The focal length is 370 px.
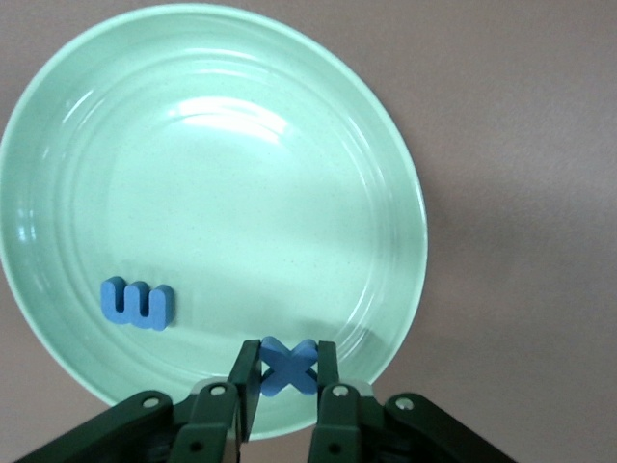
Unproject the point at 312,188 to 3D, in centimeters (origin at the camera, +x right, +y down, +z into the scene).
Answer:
(0.1, -2.2, 17.8)

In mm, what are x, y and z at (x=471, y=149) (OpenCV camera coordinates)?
(74, -39, 171)

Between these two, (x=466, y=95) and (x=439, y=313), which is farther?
(x=439, y=313)

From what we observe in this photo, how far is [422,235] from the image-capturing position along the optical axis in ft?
0.501

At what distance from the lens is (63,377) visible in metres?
0.225

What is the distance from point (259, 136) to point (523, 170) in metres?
0.123

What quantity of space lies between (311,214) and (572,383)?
16.2 cm

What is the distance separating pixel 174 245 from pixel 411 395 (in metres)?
0.136

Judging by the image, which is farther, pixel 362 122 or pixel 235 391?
pixel 362 122

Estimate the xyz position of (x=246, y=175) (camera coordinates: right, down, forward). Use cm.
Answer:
(-3.1, -2.9, 18.0)

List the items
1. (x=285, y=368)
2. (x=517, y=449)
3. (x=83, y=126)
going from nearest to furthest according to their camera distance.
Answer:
1. (x=285, y=368)
2. (x=83, y=126)
3. (x=517, y=449)

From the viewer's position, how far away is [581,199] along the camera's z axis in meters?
0.172

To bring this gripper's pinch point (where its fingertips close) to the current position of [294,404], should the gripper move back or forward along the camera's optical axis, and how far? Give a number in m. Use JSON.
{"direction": "forward", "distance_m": 0.025}

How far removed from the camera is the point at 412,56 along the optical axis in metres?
0.165

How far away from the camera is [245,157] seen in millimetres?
178

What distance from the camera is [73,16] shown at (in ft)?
0.576

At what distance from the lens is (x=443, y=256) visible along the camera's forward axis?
0.184 meters

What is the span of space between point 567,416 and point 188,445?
205mm

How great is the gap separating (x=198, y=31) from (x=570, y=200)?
7.14 inches

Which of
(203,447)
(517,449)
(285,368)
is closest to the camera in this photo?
(203,447)

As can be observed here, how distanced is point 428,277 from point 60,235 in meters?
0.190

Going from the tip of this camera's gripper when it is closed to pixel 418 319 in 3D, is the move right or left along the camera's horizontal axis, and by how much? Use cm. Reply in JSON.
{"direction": "right", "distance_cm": 6.6}

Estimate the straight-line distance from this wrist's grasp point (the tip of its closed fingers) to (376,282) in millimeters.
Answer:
60

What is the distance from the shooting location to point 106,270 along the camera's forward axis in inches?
7.86

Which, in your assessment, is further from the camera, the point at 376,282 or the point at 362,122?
the point at 376,282

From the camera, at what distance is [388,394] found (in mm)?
205

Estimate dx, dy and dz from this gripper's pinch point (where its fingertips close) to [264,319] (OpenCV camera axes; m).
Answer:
(-0.014, -0.018, 0.032)
